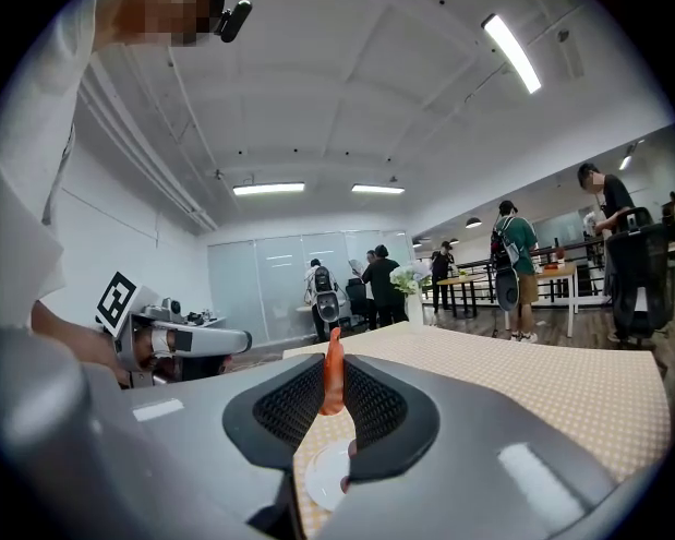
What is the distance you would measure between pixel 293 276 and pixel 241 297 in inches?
47.81

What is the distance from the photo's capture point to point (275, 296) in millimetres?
3380

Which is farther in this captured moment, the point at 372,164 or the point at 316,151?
the point at 372,164

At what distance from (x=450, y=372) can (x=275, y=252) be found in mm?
3619

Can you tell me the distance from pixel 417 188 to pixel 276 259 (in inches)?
159.92

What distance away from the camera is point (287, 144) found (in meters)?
2.50

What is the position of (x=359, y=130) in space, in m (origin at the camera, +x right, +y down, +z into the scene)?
(0.405, -2.522, 2.442)

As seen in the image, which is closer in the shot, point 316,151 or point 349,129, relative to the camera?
point 349,129

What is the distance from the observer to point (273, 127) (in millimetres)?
2072

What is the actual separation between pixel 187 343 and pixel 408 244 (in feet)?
16.34

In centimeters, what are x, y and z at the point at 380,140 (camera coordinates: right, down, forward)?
(84.9, -255.9, 270.9)

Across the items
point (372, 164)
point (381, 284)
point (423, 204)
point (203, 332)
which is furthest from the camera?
point (423, 204)

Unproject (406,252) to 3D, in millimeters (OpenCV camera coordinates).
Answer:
(1961, -497, 4498)

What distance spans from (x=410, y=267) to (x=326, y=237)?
3.26 m

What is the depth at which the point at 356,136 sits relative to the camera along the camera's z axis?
2.60 m

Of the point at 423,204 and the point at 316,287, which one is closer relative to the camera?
the point at 316,287

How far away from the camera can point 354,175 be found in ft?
11.70

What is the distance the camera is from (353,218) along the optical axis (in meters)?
4.14

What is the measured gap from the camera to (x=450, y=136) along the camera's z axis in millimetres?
2422

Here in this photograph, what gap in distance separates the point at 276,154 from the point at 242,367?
3799 millimetres

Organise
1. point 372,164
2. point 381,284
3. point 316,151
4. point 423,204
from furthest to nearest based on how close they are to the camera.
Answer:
point 423,204
point 372,164
point 316,151
point 381,284

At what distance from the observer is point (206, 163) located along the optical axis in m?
2.24

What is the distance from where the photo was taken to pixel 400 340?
741 millimetres
